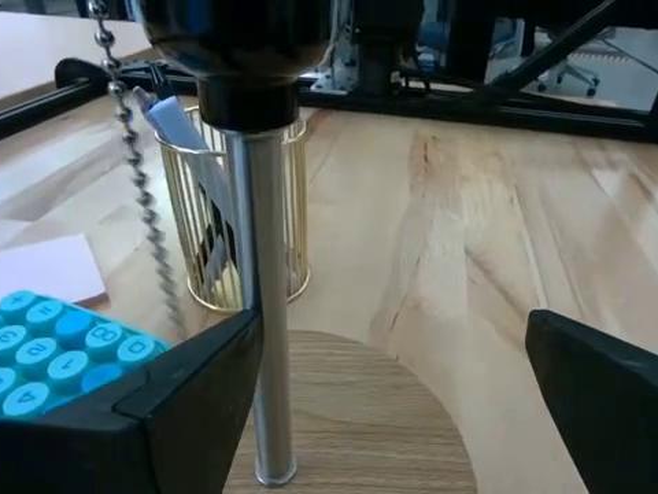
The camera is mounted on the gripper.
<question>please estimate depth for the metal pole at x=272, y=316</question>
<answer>11.2 cm.</answer>
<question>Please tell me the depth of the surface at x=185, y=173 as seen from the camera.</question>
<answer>23.3 cm.</answer>
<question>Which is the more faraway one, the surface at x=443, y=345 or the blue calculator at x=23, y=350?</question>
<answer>The surface at x=443, y=345.</answer>
